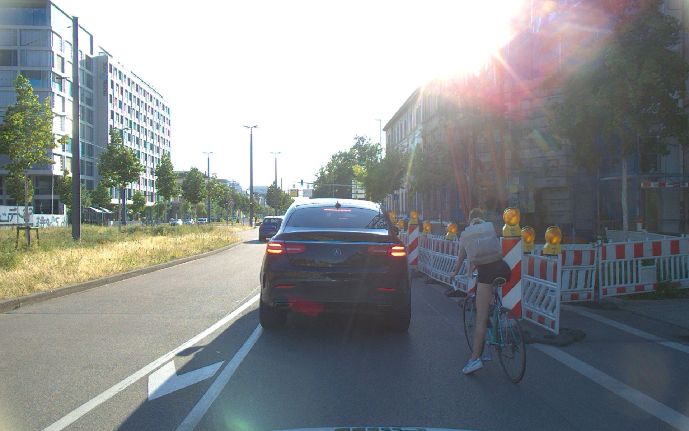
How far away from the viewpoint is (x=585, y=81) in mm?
12366

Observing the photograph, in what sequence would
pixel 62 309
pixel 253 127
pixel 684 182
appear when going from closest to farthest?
pixel 62 309, pixel 684 182, pixel 253 127

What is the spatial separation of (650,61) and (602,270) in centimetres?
384

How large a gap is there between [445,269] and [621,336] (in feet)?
16.7

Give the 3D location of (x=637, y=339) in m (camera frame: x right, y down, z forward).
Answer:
(3.74, 1.58, 7.55)

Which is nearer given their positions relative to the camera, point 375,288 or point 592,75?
point 375,288

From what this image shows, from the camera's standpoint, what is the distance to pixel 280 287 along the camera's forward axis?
6991 millimetres

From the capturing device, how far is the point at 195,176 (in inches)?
1952

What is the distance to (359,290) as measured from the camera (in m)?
6.95

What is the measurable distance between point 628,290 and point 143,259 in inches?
520

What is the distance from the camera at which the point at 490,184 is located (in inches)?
626

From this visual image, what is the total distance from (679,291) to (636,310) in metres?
1.37

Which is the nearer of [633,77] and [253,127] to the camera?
[633,77]

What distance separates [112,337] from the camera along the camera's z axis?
710 cm

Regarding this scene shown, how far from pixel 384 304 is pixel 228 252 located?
17.1 meters

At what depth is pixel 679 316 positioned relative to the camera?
9.04m

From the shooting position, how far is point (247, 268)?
16285 millimetres

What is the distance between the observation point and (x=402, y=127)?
62.9 m

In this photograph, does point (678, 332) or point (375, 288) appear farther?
point (678, 332)

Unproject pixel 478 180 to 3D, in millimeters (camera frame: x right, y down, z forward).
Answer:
(3532, -824, 15937)

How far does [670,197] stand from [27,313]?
1626cm

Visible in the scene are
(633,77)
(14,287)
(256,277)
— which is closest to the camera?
(14,287)

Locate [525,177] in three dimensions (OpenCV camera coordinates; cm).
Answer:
(459, -85, 1515)
